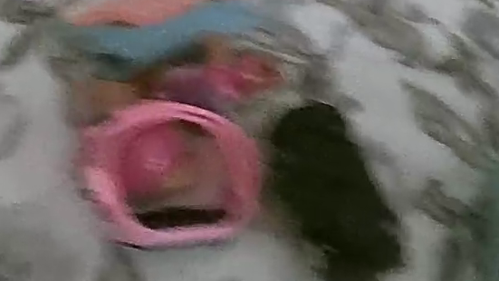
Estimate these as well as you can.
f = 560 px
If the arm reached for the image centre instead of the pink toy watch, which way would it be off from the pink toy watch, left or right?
Right.
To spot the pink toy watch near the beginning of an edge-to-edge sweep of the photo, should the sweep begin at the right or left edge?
Left.
